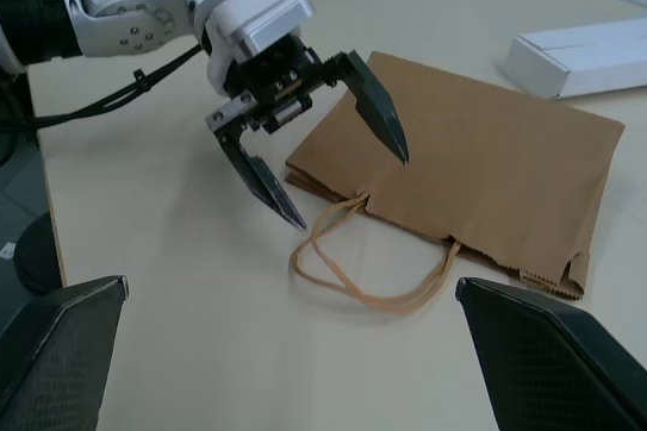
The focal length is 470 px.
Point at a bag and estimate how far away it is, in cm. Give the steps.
Location: (497, 163)
Edges: (290, 156), (590, 240)
Span in the image = √((590 - 290)² + (240 - 156)²) = 312 px
True span ≈ 20.7 cm
Depth = focal length · true span / span in the image = 470 · 20.7 / 312 = 31.2 cm
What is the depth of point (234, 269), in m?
0.300
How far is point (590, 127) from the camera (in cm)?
35.1
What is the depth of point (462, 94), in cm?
38.1
